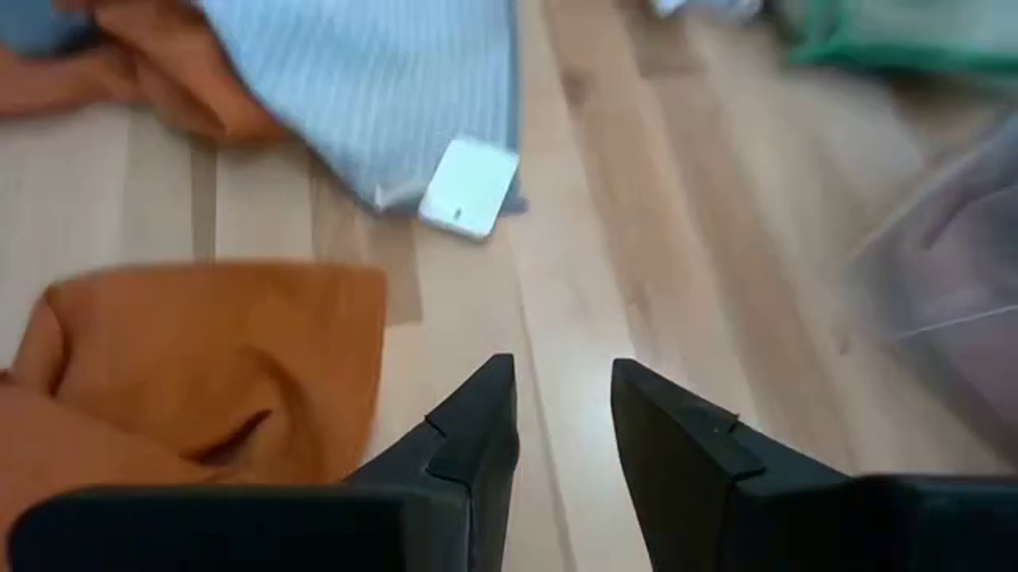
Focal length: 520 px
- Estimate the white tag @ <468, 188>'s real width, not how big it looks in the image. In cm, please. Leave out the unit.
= 3.5
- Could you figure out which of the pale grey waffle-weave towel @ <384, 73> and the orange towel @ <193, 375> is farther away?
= pale grey waffle-weave towel
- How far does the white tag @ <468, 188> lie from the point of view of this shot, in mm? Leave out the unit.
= 245
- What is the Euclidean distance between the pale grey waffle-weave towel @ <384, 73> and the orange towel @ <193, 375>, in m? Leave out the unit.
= 0.161
